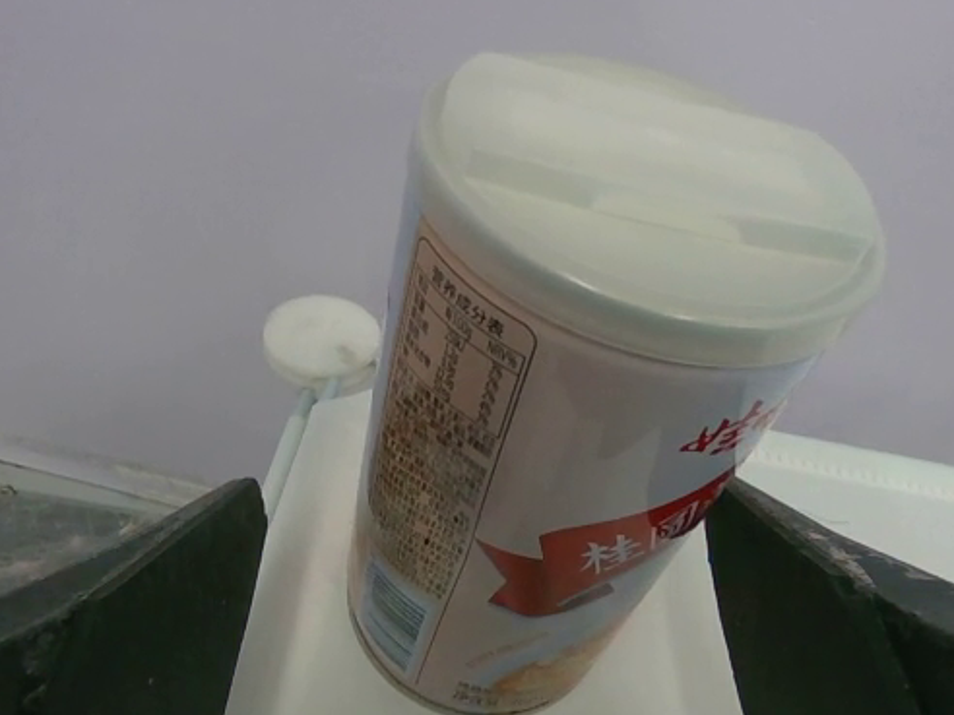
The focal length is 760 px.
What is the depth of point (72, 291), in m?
0.422
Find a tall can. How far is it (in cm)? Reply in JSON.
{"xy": [633, 256], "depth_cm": 8.6}
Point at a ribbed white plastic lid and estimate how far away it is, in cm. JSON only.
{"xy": [671, 223], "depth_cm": 9.1}
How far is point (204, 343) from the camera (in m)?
0.440
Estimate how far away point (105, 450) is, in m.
0.519
